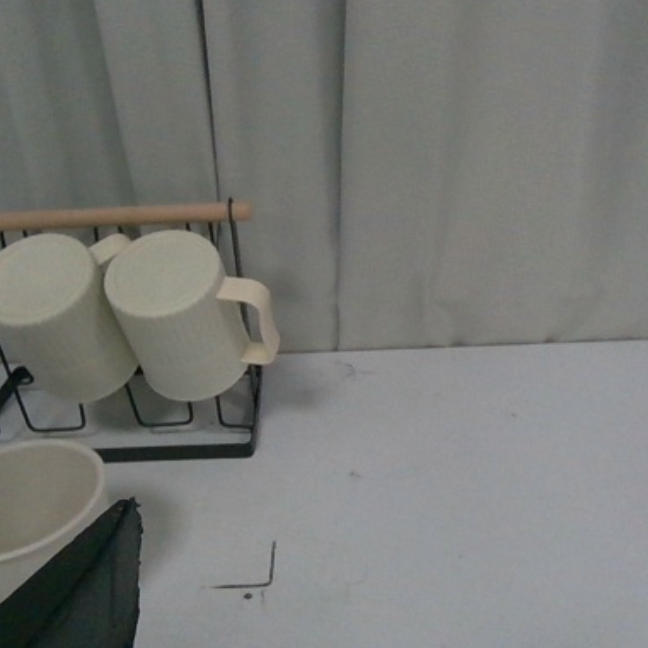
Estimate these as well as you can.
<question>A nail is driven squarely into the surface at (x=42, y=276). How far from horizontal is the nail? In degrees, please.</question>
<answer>62 degrees</answer>
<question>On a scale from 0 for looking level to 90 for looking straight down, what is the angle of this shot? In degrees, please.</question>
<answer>29 degrees</answer>
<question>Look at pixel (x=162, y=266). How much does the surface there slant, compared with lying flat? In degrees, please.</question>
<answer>26 degrees</answer>
